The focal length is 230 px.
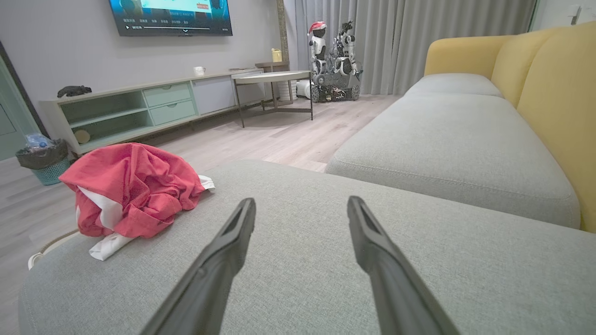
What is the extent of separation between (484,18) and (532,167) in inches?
129.75

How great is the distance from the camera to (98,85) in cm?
180.1

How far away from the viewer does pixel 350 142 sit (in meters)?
0.707

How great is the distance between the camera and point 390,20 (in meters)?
3.052

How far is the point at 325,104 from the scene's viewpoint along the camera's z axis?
10.098 ft

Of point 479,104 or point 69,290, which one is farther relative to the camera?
point 479,104

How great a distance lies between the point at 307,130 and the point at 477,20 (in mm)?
2585

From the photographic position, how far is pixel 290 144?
1785 millimetres

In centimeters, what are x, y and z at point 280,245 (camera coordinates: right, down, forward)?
(-2.3, 7.7, 29.6)

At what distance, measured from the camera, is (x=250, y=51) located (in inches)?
117.86

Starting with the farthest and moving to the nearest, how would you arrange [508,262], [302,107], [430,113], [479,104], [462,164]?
[302,107] > [479,104] > [430,113] > [462,164] > [508,262]

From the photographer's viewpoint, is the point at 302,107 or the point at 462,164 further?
the point at 302,107

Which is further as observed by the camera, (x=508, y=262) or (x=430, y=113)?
(x=430, y=113)

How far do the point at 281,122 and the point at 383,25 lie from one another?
2177mm

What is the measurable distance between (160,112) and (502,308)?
7.641ft

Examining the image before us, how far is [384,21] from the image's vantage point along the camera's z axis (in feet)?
10.112

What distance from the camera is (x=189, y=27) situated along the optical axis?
221.7 cm

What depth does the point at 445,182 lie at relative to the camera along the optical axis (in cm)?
50.7

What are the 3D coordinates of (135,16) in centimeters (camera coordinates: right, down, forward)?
(-135.3, -141.9, 182.9)

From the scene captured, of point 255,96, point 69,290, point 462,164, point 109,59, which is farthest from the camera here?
point 255,96

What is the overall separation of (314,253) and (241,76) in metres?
2.559

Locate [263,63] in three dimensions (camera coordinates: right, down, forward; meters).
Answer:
(-0.448, -1.577, 2.910)

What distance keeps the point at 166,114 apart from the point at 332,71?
92.41 inches
